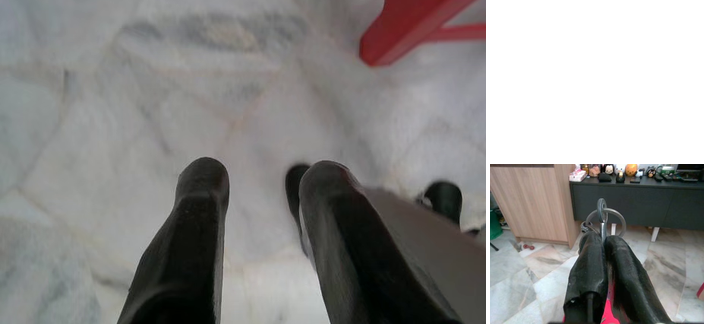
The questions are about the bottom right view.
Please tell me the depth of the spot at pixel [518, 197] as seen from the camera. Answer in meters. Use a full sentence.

The z-distance from the camera to the spot at pixel [518, 197] is 1.003 m.

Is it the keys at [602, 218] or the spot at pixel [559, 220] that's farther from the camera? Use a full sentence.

Between the keys at [602, 218] and the spot at pixel [559, 220], the greater distance from the camera belongs to the spot at pixel [559, 220].

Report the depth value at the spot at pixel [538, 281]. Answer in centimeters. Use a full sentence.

The spot at pixel [538, 281] lies at roughly 96.8 cm from the camera.

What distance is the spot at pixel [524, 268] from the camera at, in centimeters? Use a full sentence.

The spot at pixel [524, 268] has a depth from the camera of 105.6 cm.

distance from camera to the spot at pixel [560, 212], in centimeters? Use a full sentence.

Relative to the camera, the spot at pixel [560, 212] sits at a depth of 101.7 cm.

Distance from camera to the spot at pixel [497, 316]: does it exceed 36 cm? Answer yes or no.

Yes

